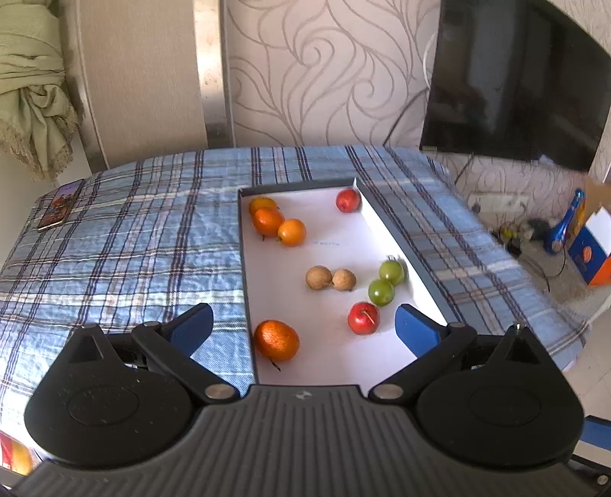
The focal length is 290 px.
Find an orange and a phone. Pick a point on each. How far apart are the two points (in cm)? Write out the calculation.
Orange: at (277, 340), depth ≈ 21.1 cm
Phone: at (67, 199), depth ≈ 43.4 cm
Difference across the image ≈ 49.8 cm
Depth difference = 43.4 − 21.1 = 22.3 cm
Distance = √(difference across the image² + depth difference²) = √(49.8² + 22.3²) = 54.6 cm
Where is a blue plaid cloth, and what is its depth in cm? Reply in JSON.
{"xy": [147, 244], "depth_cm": 35.3}
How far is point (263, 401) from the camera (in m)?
0.057
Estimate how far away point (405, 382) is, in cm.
6.3
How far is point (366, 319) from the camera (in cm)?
23.8
